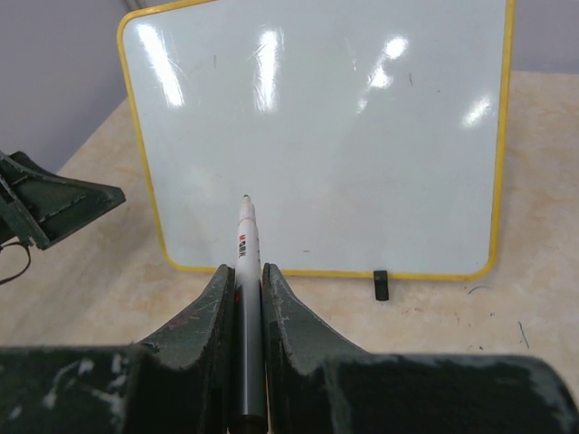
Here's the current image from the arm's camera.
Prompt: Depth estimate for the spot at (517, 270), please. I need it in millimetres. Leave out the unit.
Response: 401

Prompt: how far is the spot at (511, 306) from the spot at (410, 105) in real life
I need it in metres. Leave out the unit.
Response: 0.213

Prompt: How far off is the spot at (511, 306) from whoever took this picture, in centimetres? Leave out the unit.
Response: 38.3

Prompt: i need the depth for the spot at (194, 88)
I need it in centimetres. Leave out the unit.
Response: 37.8

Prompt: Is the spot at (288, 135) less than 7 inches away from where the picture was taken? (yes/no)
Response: no

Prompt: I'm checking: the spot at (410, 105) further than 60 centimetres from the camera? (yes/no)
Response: no

